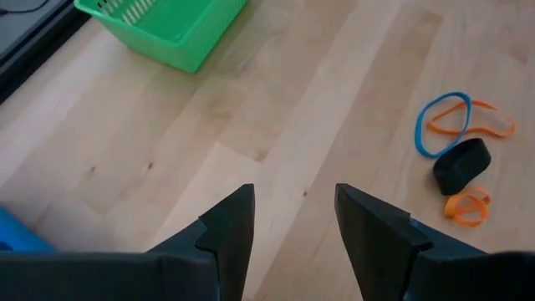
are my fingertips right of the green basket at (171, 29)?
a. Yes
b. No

a. Yes

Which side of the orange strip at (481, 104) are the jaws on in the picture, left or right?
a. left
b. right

a. left

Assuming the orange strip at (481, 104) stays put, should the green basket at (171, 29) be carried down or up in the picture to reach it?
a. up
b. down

b. down

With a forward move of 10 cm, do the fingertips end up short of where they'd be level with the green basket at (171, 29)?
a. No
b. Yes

b. Yes

